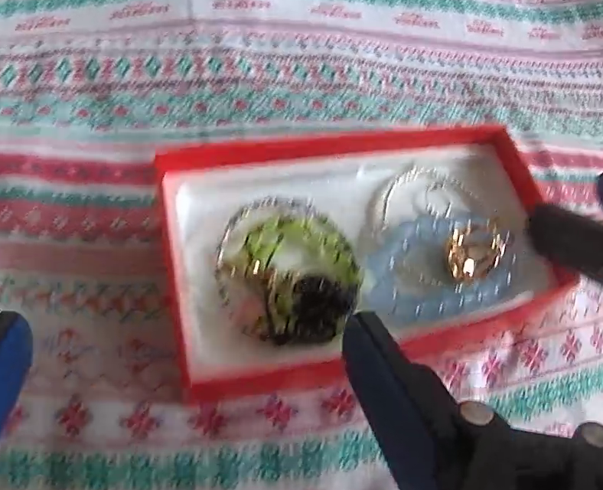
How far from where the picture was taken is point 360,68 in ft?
0.963

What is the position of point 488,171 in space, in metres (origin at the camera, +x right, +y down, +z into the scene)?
(0.099, -0.035, 0.230)

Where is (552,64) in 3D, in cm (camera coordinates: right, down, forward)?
(23.8, -15.0, 36.2)

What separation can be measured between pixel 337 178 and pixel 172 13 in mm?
174

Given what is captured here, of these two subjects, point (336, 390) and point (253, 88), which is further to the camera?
point (253, 88)

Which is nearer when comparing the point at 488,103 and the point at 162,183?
the point at 162,183

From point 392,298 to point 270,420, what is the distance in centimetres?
7.0

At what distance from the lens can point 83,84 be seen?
23.5 centimetres

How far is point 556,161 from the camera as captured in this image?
29.8 cm

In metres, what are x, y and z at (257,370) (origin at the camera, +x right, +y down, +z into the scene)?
(-0.013, 0.040, 0.148)

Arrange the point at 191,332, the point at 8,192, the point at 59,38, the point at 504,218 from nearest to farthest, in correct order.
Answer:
1. the point at 191,332
2. the point at 8,192
3. the point at 504,218
4. the point at 59,38

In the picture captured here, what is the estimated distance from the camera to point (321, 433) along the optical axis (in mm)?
190

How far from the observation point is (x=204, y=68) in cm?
25.2

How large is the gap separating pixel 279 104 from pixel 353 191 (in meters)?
0.077

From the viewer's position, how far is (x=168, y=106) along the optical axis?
241 mm

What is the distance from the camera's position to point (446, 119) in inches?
11.34

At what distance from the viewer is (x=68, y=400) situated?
0.169m

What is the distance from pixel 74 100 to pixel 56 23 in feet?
0.296

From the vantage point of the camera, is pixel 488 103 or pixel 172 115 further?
pixel 488 103

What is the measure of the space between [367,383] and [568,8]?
17.80 inches

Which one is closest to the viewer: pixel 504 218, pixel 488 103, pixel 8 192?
pixel 8 192

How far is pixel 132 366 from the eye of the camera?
0.187 meters

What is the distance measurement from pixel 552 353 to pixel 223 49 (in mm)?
261
